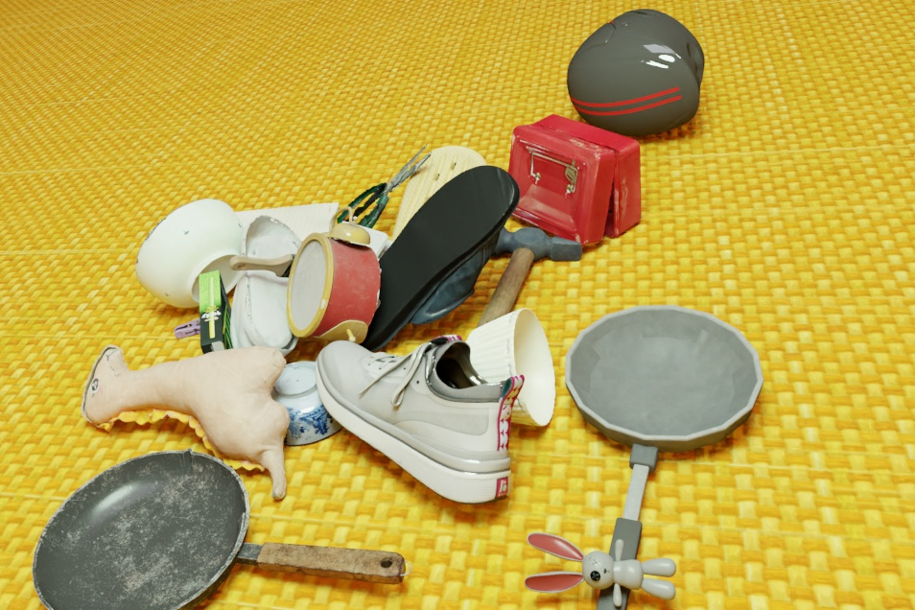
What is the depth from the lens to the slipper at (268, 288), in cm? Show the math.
Edges: (267, 215), (263, 346)
Real size across the view ≈ 16.1 cm
Apparent size = √((267 - 263)² + (346 - 215)²) = 131 px
Focal length ≈ 880 px
Distance from the camera = focal length × real size / apparent size = 880 × 16.1 / 131 = 108.2 cm
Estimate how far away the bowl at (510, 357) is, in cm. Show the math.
Edges: (496, 318), (544, 426)
Real size across the view ≈ 11.7 cm
Apparent size = √((544 - 496)² + (426 - 318)²) = 118 px
Distance from the camera = focal length × real size / apparent size = 880 × 11.7 / 118 = 87.3 cm
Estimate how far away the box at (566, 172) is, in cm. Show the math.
Edges: (508, 171), (640, 171)
Real size across the view ≈ 17.0 cm
Apparent size = 640 - 508 = 132 px
Distance from the camera = focal length × real size / apparent size = 880 × 17.0 / 132 = 113.3 cm
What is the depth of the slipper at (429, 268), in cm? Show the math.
Edges: (362, 344), (518, 194)
Real size across the view ≈ 24.7 cm
Apparent size = √((518 - 362)² + (344 - 194)²) = 216 px
Distance from the camera = focal length × real size / apparent size = 880 × 24.7 / 216 = 100.6 cm
